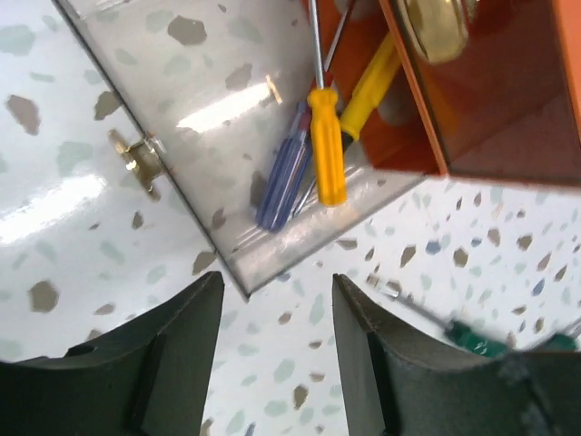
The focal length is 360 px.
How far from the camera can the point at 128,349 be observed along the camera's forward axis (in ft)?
0.233

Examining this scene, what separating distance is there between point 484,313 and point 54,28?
384 mm

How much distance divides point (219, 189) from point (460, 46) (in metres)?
0.153

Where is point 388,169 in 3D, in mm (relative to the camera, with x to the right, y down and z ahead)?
(63, -35, 240)

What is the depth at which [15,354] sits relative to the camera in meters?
0.202

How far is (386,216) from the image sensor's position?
0.892 feet

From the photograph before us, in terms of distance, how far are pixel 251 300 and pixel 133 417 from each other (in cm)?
18.2

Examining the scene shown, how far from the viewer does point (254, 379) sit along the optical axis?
258 millimetres

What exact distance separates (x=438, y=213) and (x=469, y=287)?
0.268ft

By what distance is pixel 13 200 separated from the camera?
188mm

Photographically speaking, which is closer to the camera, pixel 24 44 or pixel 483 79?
pixel 483 79

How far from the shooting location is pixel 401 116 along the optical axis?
0.255 m

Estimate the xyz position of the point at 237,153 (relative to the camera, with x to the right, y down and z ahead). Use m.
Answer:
(-0.037, -0.042, 0.224)

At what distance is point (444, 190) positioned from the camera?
0.287 metres

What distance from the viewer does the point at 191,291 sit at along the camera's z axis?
0.379 ft

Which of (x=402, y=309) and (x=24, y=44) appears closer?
(x=24, y=44)

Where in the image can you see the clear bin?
[182,109]

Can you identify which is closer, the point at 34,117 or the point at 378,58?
the point at 34,117
